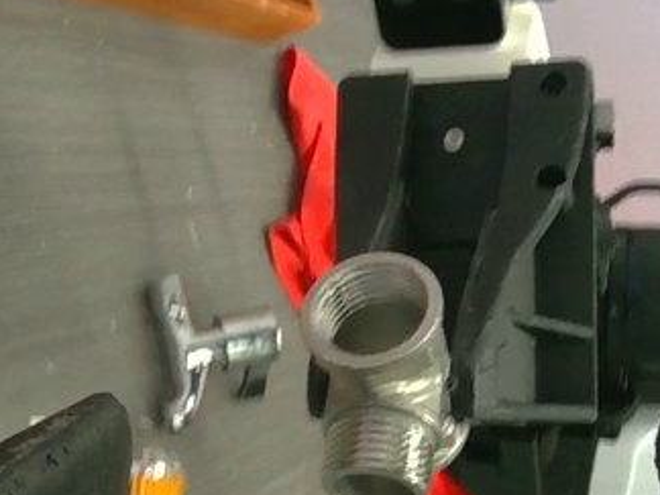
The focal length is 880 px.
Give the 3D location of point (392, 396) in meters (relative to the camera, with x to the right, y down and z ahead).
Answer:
(0.011, 0.027, 0.157)

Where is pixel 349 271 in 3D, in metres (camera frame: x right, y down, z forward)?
(0.004, 0.005, 0.171)

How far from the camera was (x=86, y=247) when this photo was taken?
1.422ft

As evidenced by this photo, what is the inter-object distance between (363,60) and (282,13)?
194mm

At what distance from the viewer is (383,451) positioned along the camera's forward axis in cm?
15.4

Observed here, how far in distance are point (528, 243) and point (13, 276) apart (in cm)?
26.2

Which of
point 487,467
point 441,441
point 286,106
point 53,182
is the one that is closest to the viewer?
point 441,441

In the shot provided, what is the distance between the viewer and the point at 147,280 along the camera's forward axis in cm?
46.4

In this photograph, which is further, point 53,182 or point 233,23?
point 233,23

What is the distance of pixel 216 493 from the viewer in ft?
1.531

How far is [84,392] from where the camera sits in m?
0.410

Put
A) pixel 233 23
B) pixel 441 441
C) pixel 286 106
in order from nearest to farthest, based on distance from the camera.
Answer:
pixel 441 441 < pixel 233 23 < pixel 286 106

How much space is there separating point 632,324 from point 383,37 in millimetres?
131

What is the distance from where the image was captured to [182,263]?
48.9 cm

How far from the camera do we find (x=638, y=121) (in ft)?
2.486

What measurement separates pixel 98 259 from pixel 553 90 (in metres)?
0.264

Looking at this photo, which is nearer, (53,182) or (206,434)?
(53,182)

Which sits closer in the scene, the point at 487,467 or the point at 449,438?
the point at 449,438

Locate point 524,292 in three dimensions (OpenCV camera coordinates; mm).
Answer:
(49, 11, 218)

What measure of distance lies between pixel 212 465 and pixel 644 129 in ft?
1.619

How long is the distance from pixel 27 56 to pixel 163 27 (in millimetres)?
108

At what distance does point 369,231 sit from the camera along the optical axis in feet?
0.727

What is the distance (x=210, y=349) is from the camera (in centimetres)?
45.3
